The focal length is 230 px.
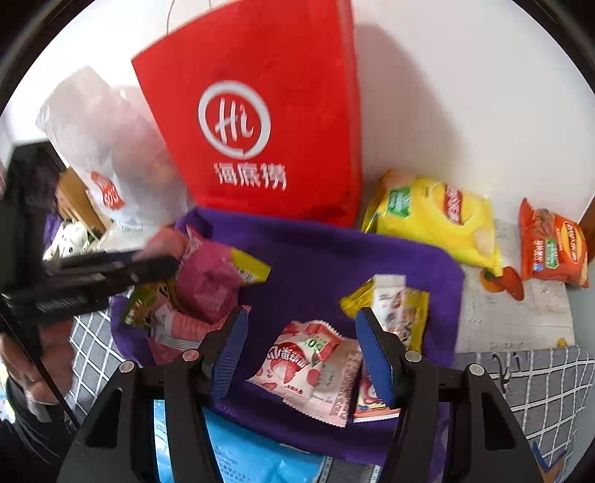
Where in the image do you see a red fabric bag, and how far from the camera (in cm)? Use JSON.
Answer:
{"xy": [268, 112], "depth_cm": 16.7}

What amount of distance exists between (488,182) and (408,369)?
0.323 meters

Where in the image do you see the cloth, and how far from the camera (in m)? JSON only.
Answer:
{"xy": [316, 260], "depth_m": 0.253}

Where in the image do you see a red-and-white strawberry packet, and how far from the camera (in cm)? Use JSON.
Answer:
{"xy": [301, 357], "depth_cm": 16.2}

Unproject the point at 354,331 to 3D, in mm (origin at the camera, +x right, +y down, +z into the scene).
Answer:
(49, 73, 201)

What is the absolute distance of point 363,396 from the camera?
147mm

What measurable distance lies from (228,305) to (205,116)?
193 mm

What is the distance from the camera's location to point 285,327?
0.202 meters

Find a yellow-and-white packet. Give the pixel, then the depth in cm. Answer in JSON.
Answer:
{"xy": [394, 308], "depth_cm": 15.0}

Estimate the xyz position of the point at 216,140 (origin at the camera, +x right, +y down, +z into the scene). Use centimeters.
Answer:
(-8.9, -11.8, 20.8)

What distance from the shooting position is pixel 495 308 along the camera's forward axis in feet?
0.618

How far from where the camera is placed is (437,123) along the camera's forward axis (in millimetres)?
212

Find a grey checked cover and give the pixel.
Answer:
(539, 390)

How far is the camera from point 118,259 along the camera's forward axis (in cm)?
15.2

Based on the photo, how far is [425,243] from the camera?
0.215 meters

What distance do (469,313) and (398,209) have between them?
0.140m

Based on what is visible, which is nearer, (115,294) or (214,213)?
(115,294)

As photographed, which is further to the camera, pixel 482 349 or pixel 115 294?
pixel 482 349

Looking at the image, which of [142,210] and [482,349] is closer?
[482,349]

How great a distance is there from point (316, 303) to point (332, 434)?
0.128m

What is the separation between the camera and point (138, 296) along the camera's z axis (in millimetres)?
167

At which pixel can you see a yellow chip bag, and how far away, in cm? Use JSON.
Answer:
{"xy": [435, 216], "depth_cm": 22.7}

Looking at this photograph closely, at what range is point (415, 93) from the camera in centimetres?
19.4
